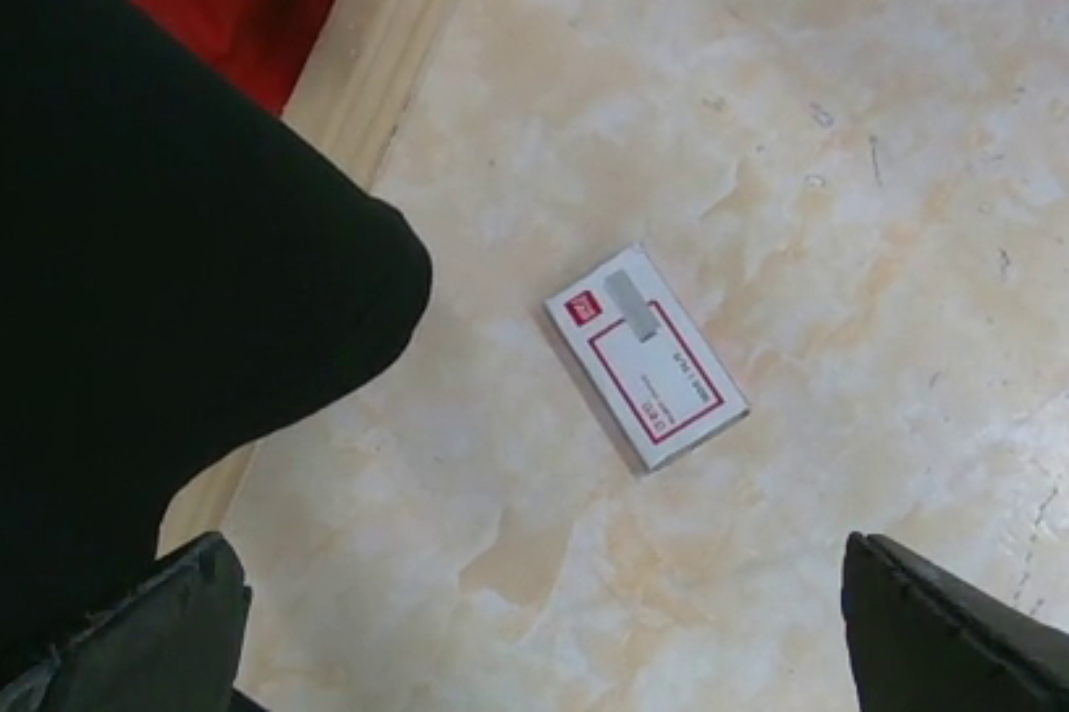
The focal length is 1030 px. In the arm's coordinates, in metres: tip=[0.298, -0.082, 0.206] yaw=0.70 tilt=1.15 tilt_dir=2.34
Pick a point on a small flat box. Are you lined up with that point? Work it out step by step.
Small flat box: pixel (645, 357)
Where the gripper would land if lowered vertically: (645, 645)
Gap right in the picture: about 0.003 m
Gap up in the picture: about 0.093 m
Picture right, in the arm's axes = (cos(yaw), sin(yaw)) = (cos(0.70), sin(0.70)) = (0.765, 0.644)
Picture up, in the arm's axes = (-sin(yaw), cos(yaw)) = (-0.644, 0.765)
Move = gap right * picture right + gap up * picture up = 0.003 * (0.765, 0.644) + 0.093 * (-0.644, 0.765) = (-0.058, 0.073) m
New position = tip + move = (0.298, -0.082) + (-0.058, 0.073) = (0.240, -0.009) m
Length of the move = sqrt((-0.058)^2 + 0.073^2) = 0.093 m
Lined up (within 0.02 m)? 0.093 >= 0.02, so no
